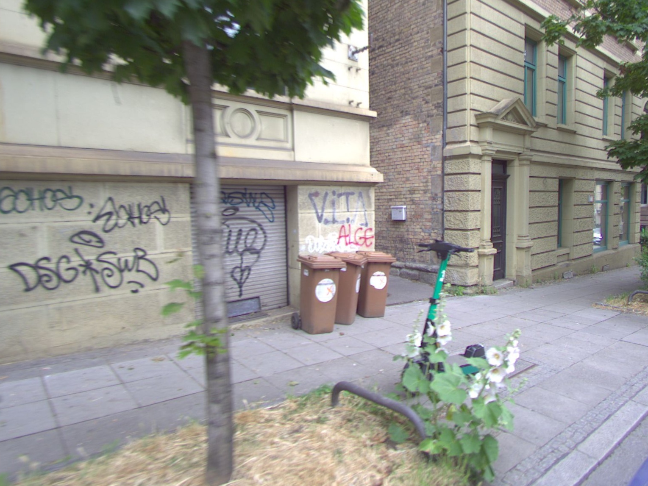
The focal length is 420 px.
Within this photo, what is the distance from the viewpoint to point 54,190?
394cm

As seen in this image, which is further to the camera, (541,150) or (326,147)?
(541,150)

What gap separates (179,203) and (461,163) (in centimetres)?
589

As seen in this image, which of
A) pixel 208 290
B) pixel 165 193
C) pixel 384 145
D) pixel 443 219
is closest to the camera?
pixel 165 193

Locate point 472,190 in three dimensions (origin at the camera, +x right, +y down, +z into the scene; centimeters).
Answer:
(297, -102, 835)

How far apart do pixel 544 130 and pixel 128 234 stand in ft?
32.4

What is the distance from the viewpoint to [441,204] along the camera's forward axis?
902 centimetres

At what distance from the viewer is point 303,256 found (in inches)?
207

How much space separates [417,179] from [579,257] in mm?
6200

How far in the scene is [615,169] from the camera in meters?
13.7

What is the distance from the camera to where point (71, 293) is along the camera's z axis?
415 cm

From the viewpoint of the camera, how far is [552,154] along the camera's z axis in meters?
10.5

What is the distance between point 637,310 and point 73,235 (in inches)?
330

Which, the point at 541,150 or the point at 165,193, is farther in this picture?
the point at 541,150

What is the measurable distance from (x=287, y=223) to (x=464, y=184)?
13.9 feet

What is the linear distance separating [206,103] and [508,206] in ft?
30.6

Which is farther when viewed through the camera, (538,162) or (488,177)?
(538,162)

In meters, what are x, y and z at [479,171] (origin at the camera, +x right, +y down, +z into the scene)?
(3.18, -1.42, 8.51)

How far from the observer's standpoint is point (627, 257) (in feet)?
48.4

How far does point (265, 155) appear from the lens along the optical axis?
5.47 m

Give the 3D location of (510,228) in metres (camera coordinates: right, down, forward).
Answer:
(4.43, -0.34, 9.86)

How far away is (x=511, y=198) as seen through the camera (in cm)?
978

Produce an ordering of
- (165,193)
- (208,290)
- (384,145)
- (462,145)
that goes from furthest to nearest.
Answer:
(384,145)
(462,145)
(208,290)
(165,193)
